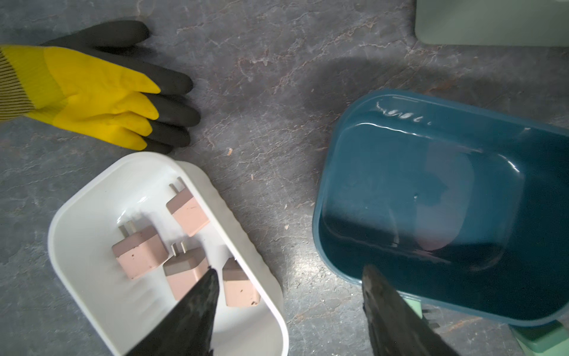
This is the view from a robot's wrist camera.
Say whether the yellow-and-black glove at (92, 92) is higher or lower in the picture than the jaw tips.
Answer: Higher.
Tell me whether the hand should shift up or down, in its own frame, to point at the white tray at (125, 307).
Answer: Down.
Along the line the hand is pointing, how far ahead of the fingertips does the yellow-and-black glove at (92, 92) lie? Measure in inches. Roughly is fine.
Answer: About 7 in.
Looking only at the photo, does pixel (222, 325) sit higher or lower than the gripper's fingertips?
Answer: Lower.
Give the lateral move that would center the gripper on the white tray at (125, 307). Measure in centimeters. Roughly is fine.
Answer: 18 cm left.
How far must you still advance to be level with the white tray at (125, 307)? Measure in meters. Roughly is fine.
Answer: About 0.07 m.
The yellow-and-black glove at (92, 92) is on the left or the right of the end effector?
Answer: Left.
